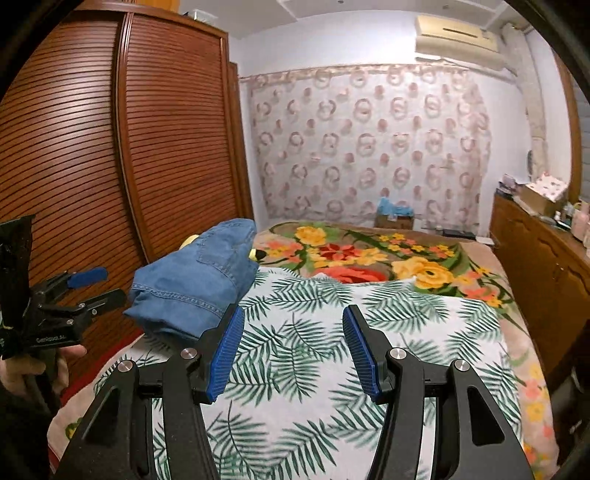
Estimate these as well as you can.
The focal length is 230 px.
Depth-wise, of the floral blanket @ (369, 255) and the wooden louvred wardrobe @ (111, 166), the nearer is the wooden louvred wardrobe.
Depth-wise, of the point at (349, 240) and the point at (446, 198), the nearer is the point at (349, 240).
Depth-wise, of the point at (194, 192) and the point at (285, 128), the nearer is the point at (194, 192).
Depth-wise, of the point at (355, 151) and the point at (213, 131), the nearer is the point at (213, 131).
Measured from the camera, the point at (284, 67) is 1.6 m away.
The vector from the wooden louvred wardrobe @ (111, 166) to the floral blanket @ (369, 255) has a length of 1.1 m.
